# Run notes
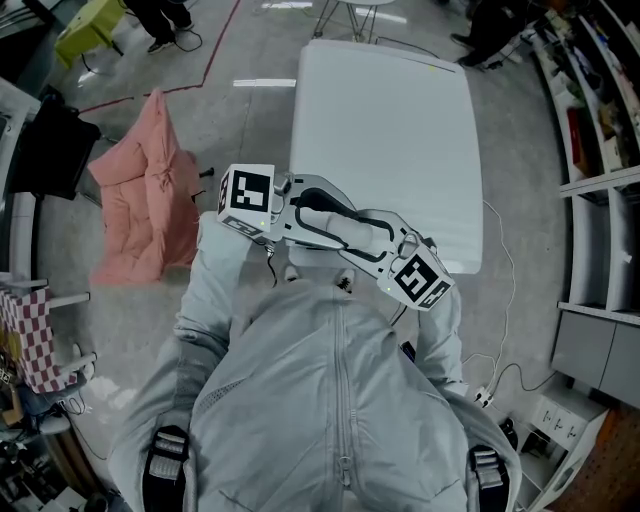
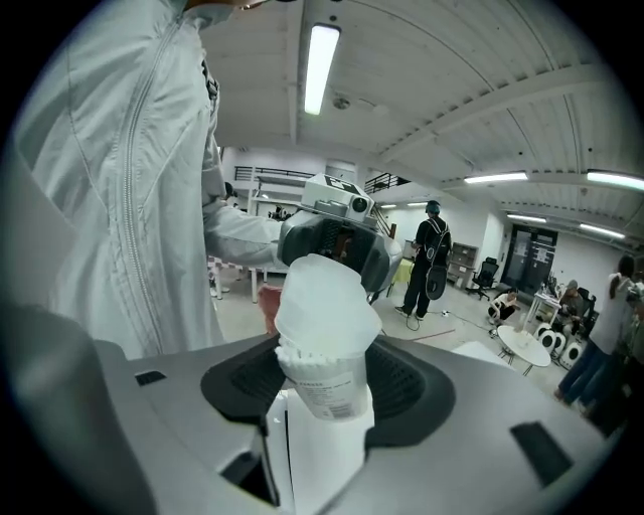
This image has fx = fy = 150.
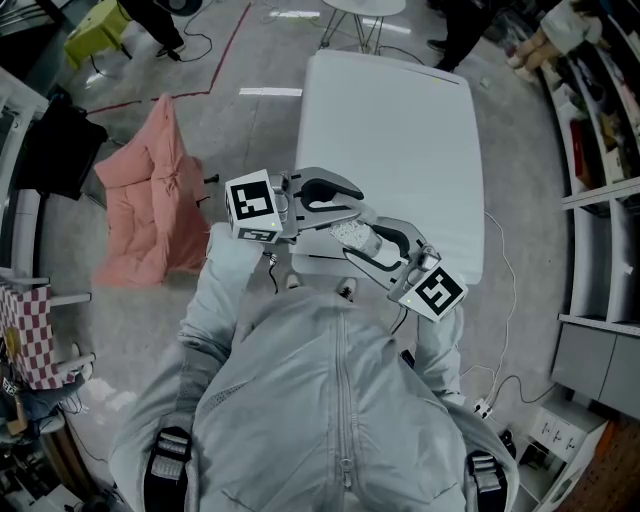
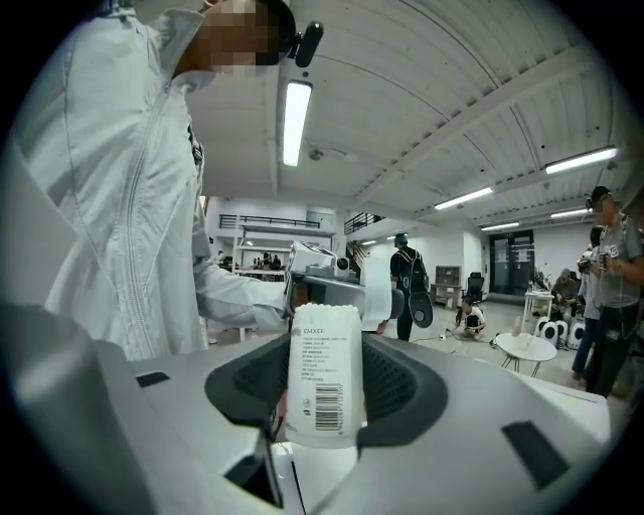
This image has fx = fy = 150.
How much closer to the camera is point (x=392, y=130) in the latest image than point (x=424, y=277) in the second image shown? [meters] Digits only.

0.49

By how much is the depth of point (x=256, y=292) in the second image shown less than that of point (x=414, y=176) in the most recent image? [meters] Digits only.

0.47

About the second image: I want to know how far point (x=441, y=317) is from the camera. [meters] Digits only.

2.21

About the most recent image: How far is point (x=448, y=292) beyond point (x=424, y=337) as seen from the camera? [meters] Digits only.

1.79

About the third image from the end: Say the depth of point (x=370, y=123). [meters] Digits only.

2.08

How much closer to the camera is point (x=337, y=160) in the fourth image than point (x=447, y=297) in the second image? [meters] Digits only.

0.66

